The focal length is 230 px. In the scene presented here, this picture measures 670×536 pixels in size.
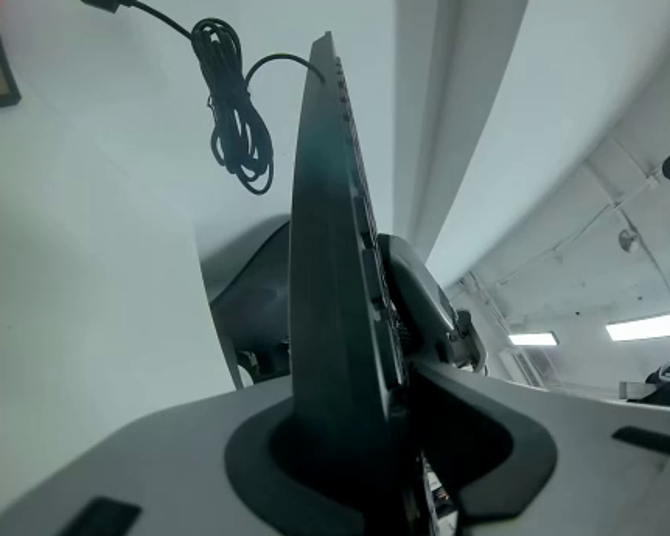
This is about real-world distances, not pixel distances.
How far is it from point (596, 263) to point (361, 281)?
334.4 centimetres

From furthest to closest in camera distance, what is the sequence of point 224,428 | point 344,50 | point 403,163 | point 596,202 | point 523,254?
point 523,254 > point 596,202 > point 403,163 > point 344,50 > point 224,428

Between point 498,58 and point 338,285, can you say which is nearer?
point 338,285

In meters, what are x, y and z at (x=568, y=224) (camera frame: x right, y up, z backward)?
(2.718, 0.496, -1.888)

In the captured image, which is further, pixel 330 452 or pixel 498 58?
pixel 498 58

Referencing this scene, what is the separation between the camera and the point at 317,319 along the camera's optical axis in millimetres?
86

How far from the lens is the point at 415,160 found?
0.571m

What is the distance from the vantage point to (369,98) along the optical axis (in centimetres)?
36.1

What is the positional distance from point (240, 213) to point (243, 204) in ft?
0.111

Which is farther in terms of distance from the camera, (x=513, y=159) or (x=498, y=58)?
(x=513, y=159)

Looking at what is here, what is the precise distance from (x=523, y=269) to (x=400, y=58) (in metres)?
3.945

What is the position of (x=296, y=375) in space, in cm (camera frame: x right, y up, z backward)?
(-1.4, -3.7, -8.1)

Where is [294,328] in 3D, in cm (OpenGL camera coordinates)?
(-1.5, -2.2, -8.8)

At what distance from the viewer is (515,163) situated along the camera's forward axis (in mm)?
722

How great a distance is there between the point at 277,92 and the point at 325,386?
39.6cm

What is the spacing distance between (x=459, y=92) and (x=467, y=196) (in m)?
0.600

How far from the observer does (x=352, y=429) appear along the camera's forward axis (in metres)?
0.067

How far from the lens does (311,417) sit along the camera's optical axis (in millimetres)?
73

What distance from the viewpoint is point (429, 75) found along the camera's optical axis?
32.7 cm

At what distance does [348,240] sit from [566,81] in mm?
826

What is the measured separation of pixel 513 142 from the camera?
577 mm

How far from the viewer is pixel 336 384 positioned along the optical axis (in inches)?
2.93

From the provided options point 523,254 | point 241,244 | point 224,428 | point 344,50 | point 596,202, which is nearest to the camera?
point 224,428
